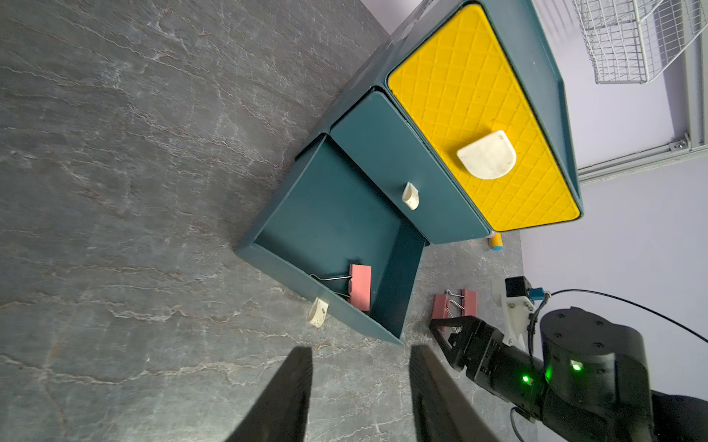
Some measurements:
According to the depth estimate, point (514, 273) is 67 cm from the camera.
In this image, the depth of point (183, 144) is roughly 23 cm.
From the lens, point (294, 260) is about 27 cm away.
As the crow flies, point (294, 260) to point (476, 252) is 43 cm.
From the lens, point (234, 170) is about 25 cm away.
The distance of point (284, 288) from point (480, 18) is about 26 cm.
